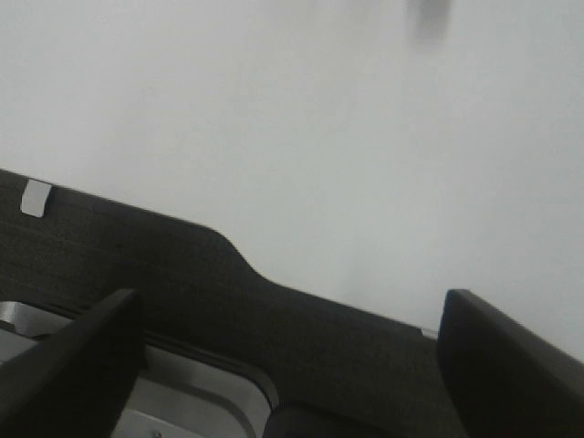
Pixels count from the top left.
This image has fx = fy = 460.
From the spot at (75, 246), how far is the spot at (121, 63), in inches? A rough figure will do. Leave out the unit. 36
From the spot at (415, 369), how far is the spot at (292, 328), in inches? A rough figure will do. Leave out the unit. 12
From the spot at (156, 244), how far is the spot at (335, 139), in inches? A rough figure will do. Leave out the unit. 35
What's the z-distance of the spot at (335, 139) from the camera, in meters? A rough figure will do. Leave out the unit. 0.34
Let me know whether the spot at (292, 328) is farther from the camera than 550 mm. yep
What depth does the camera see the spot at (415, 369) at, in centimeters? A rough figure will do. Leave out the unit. 106
